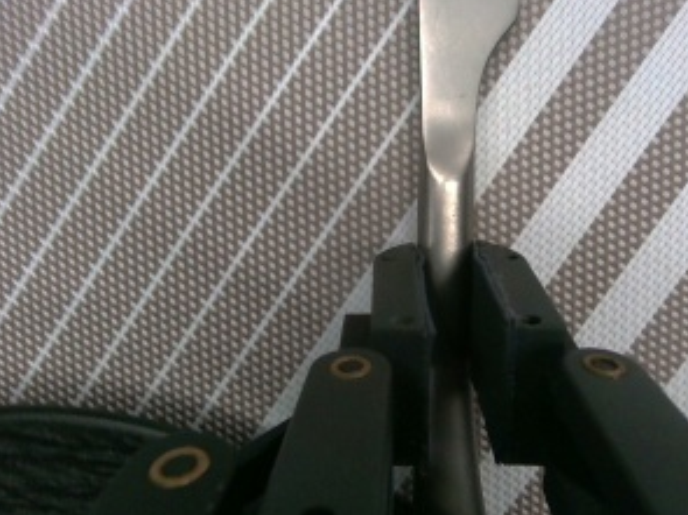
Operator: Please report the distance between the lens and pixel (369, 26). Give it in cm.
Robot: From the viewpoint of this photo, pixel (369, 26) is 10.7 cm away.
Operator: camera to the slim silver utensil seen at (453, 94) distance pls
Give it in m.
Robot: From the viewpoint of this photo, the slim silver utensil seen at (453, 94) is 0.087 m away.
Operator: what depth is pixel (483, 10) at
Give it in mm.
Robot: The range from the camera to pixel (483, 10) is 86 mm.
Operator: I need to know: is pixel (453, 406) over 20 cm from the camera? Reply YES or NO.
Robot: NO
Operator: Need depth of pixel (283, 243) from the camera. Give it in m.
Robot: Pixel (283, 243) sits 0.113 m from the camera.
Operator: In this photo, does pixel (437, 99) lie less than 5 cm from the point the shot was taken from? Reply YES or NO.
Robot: NO
